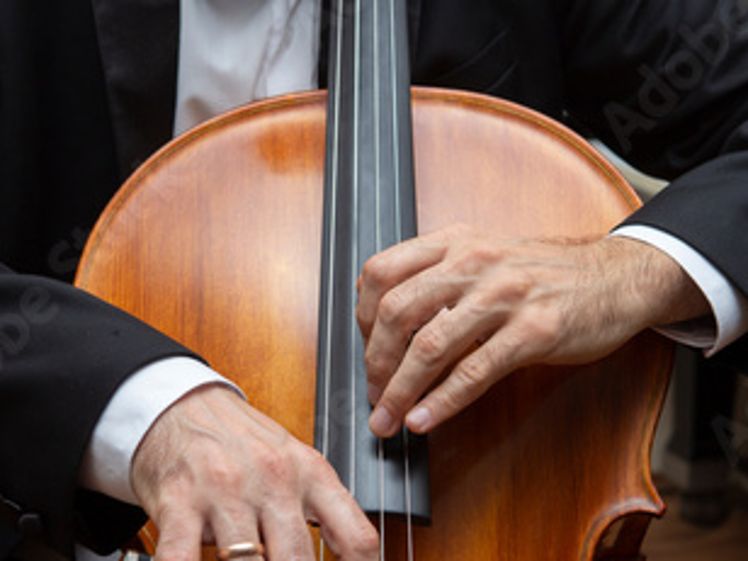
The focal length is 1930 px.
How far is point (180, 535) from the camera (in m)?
0.88
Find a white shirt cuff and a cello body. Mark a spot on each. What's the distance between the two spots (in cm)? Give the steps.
White shirt cuff: at (137, 421), depth ≈ 94.8 cm
Cello body: at (486, 474), depth ≈ 102.3 cm
Gap in the image plane ≈ 17.8 cm
Depth gap = 102.3 - 94.8 = 7.5 cm
Distance = √(gap in the image plane² + depth gap²) = √(17.8² + 7.5²) = 19.3 cm
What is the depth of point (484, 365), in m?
0.99
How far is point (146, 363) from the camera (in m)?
0.96
